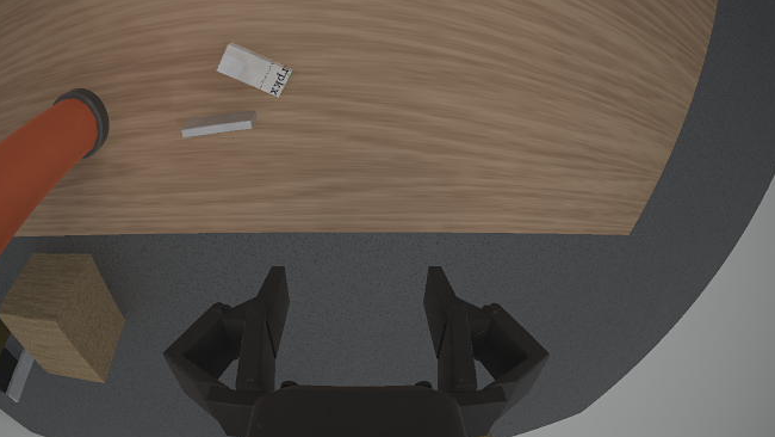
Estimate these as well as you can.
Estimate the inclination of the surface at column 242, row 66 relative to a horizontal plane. 0 degrees.
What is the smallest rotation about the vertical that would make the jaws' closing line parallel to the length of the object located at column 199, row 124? 0 degrees.
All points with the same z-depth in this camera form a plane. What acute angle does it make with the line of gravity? 52 degrees.
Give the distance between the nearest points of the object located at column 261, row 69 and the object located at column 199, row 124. 1.1 inches.
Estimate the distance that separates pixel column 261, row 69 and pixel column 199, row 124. 3.5 inches.
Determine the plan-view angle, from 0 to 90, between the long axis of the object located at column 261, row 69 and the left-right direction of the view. 35 degrees.
